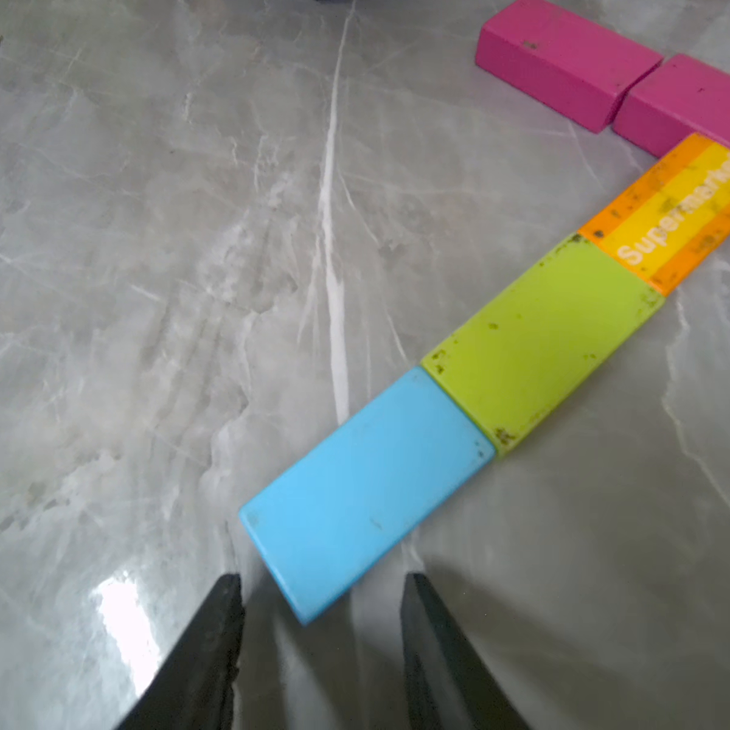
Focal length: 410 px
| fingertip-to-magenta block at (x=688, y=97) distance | 7.3 in |
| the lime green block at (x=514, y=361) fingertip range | 2.8 in |
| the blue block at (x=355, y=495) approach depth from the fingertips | 0.4 in |
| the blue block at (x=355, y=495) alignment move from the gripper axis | Right by 0.3 in and up by 0.8 in |
